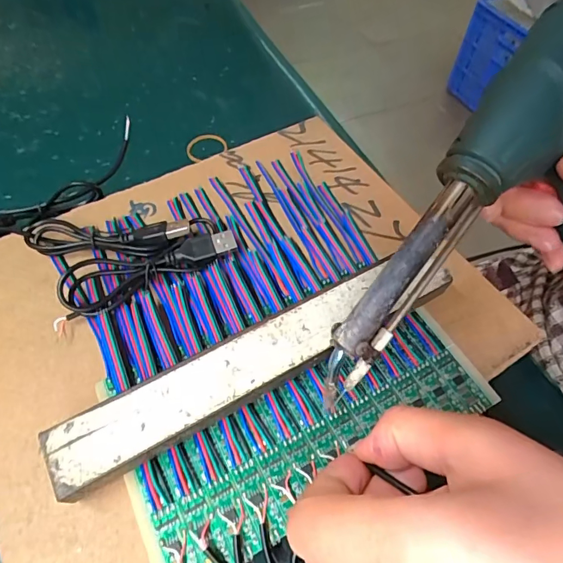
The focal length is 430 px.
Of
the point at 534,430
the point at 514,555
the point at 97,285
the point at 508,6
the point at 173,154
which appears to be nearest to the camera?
the point at 514,555

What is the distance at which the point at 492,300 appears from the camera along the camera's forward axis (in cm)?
23.1

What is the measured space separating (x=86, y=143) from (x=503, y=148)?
310 millimetres

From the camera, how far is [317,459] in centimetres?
18.8

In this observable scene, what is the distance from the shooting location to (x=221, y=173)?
0.938 feet

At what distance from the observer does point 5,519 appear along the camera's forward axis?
0.575 feet

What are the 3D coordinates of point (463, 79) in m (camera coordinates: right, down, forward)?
(0.666, -0.740, 1.584)

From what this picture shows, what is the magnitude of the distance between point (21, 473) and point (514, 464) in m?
0.191

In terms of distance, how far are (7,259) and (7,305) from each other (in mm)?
31

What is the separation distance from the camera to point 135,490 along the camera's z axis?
0.180 meters

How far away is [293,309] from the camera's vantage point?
0.203 metres

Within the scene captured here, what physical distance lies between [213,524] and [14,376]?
11.8cm

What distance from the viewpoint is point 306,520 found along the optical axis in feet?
0.450

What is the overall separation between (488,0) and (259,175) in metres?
1.663

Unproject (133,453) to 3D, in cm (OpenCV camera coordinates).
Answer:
(-5.8, 6.8, 17.0)

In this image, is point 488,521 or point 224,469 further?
point 224,469

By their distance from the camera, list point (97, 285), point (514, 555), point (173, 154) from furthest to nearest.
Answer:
point (173, 154) > point (97, 285) > point (514, 555)

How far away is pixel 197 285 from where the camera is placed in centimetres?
22.9

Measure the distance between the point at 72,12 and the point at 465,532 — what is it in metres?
0.586

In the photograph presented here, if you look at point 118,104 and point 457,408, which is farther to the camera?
point 118,104

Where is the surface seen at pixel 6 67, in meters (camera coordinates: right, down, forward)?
(-0.256, -0.199, 0.402)

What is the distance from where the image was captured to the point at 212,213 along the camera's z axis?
26.0cm

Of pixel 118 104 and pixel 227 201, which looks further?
pixel 118 104
